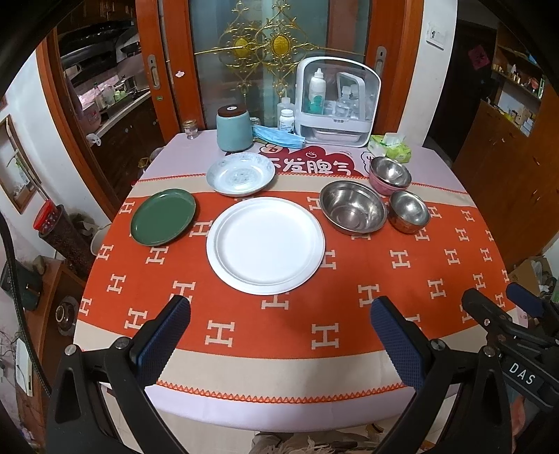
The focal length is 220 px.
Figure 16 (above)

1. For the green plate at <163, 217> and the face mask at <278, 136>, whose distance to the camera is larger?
Between the green plate at <163, 217> and the face mask at <278, 136>, the one lying at greater depth is the face mask.
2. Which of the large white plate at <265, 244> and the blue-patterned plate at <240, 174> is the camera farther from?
Between the large white plate at <265, 244> and the blue-patterned plate at <240, 174>, the object deeper in the scene is the blue-patterned plate.
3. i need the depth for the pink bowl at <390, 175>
Relative to the camera, the pink bowl at <390, 175> sits at a depth of 517 millimeters.
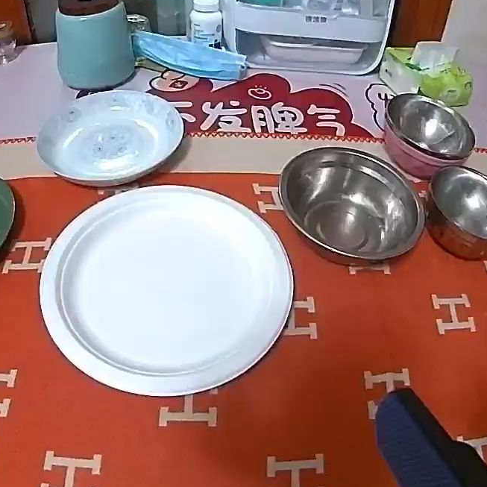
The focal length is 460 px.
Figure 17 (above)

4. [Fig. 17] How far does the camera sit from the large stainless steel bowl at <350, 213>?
The distance from the camera to the large stainless steel bowl at <350, 213> is 478 millimeters.
